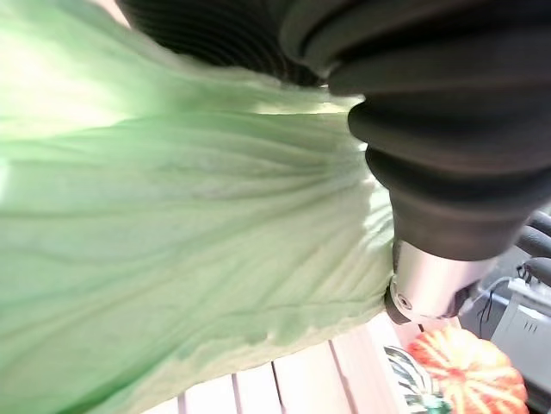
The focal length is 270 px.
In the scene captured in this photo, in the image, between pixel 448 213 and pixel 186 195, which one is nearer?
pixel 448 213

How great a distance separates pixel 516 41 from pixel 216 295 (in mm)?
93

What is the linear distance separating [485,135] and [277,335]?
86 millimetres

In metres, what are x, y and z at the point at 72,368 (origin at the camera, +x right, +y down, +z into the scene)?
(-0.056, 0.039, 0.073)

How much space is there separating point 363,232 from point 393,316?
4.3cm

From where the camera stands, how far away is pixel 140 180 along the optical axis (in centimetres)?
8.6

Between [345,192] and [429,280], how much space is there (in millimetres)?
47

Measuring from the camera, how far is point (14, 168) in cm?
7.4

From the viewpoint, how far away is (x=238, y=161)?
0.332 feet

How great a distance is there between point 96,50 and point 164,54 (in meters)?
0.019

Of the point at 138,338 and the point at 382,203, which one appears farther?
the point at 382,203

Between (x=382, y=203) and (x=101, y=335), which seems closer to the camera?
(x=101, y=335)

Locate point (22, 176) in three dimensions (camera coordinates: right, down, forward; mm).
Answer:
(-72, -13, 75)

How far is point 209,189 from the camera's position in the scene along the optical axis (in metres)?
0.095

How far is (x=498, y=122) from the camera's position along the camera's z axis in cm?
4.8

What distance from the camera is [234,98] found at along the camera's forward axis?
106 mm

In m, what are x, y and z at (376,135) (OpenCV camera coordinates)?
(0.023, -0.021, 0.066)

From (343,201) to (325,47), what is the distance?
0.065 m

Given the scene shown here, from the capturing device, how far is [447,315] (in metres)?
0.104

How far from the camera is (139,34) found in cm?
8.5

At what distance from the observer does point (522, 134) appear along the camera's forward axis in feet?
0.157
